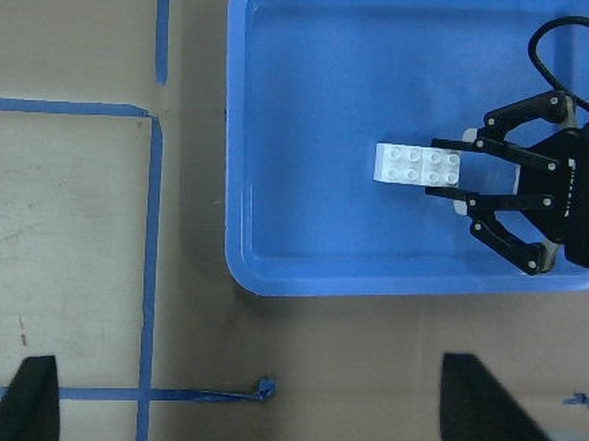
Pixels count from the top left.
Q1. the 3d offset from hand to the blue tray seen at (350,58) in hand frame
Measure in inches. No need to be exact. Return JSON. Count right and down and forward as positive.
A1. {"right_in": 4, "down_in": -3, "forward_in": 15}

